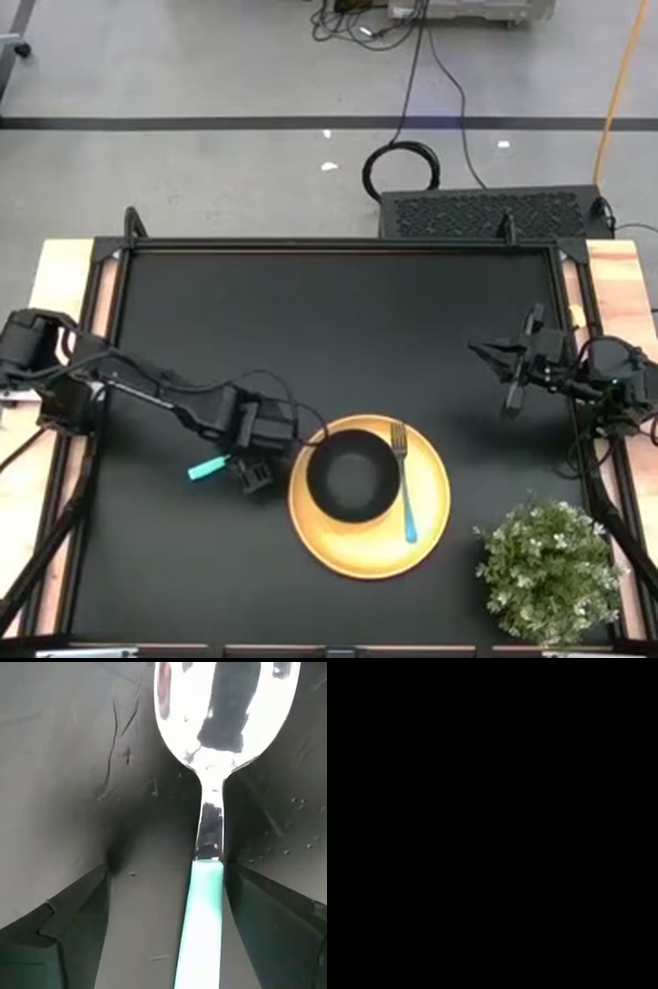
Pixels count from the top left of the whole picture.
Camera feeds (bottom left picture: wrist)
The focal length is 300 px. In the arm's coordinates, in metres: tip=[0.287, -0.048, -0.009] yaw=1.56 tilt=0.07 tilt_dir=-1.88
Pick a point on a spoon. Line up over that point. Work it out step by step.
Spoon: at (223, 716)
Going straight down, the gripper lands at: (172, 878)
Gap right in the image ≈ 0.013 m
Gap up in the image ≈ 0.056 m
Image right, in the arm's axes = (cos(yaw), sin(yaw)) = (cos(1.56), sin(1.56)) = (0.011, 1.000)
Image up, in the arm's axes = (-sin(yaw), cos(yaw)) = (-1.000, 0.011)
Move = gap right × image right + gap up × image up = 0.013 × (0.011, 1.000) + 0.056 × (-1.000, 0.011) = (-0.056, 0.014) m
New position = tip + move = (0.287, -0.048) + (-0.056, 0.014) = (0.231, -0.034) m
Length of the move = √((-0.056)² + 0.014²) = 0.058 m
Lined up before moving (within 0.02 m)? 0.058 ≥ 0.02, so no
